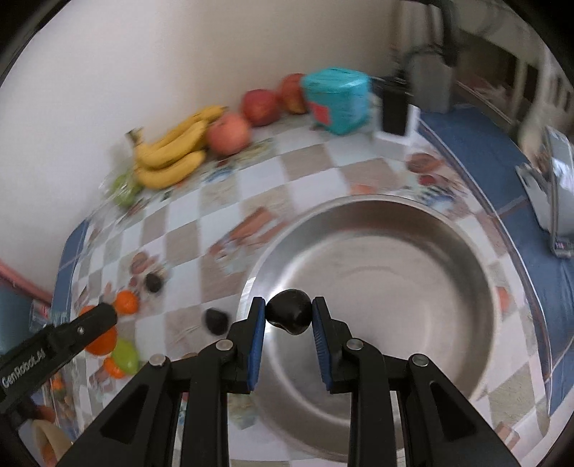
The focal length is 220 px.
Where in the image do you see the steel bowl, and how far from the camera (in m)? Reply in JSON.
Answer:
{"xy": [430, 251], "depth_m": 0.181}

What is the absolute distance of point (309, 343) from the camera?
0.186m

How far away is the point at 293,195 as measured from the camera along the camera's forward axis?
0.265m

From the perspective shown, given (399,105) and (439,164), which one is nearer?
(399,105)

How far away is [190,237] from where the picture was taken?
288mm

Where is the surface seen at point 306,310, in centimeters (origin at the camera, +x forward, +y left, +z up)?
(11.6, -1.1, -3.4)

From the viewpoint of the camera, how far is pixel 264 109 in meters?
0.329

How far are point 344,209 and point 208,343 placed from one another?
0.656ft

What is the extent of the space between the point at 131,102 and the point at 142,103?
2.9cm

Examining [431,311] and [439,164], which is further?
[439,164]

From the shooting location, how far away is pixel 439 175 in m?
0.220

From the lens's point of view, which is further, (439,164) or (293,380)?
(439,164)

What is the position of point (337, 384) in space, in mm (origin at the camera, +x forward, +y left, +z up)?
(65, -18, -48)

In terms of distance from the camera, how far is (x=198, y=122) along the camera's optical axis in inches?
12.56

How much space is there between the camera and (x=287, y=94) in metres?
0.319

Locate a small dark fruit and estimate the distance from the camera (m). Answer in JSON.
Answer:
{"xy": [290, 311], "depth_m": 0.114}

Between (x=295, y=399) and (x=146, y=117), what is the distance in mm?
560

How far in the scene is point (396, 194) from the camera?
22.6 centimetres

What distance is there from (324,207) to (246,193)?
0.423 feet
